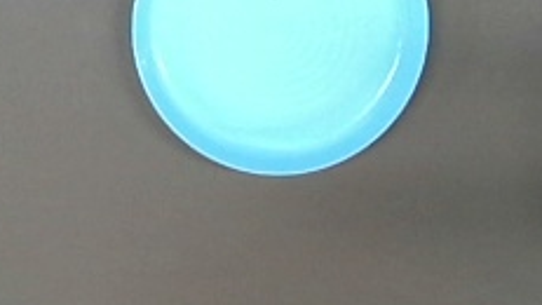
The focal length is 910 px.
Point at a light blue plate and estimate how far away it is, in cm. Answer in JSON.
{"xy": [282, 29], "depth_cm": 58.7}
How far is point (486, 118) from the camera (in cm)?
59.7
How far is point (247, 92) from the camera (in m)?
0.59
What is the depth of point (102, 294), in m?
0.63
